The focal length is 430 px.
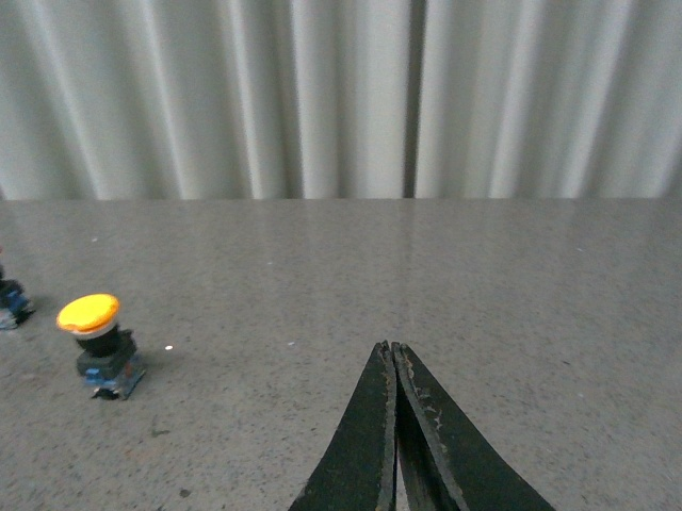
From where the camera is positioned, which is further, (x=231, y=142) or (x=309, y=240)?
(x=231, y=142)

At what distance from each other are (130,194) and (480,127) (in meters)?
0.575

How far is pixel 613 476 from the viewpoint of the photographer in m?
0.263

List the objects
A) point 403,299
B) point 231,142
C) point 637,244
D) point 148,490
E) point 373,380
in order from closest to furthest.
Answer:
1. point 373,380
2. point 148,490
3. point 403,299
4. point 637,244
5. point 231,142

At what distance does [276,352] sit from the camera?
36.6 centimetres

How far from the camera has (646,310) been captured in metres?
0.409

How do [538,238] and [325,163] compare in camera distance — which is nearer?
[538,238]

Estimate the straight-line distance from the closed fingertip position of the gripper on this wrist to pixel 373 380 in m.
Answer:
0.018

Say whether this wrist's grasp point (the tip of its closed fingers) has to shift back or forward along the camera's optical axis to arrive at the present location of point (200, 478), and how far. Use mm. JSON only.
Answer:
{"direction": "forward", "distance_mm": 167}

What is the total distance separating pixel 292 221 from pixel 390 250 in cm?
15.8

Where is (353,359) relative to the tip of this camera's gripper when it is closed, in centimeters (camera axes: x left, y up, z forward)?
(-0.2, -6.1, 25.7)

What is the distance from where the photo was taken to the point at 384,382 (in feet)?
0.267

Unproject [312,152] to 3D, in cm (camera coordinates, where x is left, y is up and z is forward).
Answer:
(4.4, 16.5, 64.8)

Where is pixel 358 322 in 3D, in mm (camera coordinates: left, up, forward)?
(-16, -58, 402)

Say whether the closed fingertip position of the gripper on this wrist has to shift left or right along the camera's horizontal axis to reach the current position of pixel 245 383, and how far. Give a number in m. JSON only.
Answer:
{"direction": "left", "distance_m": 0.084}

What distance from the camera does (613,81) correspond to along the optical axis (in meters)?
0.570

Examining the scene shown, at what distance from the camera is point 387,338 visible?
1.251 feet

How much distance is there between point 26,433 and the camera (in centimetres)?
29.9

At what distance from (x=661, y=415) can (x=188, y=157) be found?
64.9 cm

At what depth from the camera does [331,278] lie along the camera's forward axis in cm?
46.9

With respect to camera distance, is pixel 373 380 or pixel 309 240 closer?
pixel 373 380

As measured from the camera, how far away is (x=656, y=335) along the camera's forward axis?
37.7cm

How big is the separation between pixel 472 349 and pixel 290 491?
0.191m

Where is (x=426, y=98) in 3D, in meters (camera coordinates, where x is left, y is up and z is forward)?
(-0.120, 0.228, 0.593)

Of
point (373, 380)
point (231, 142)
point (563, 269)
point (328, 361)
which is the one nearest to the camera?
point (373, 380)

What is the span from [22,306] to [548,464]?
1.557 ft

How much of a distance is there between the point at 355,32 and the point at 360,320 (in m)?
0.403
